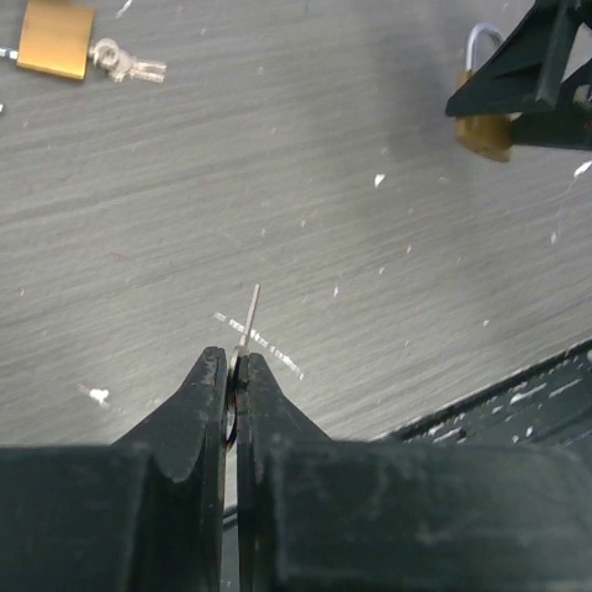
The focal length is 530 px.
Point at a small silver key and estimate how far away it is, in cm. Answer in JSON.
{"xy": [112, 58], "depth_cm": 38.5}
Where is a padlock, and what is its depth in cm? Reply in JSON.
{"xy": [482, 130], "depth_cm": 38.2}
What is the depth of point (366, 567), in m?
0.030
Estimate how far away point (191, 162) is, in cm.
39.4
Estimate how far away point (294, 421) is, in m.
0.093
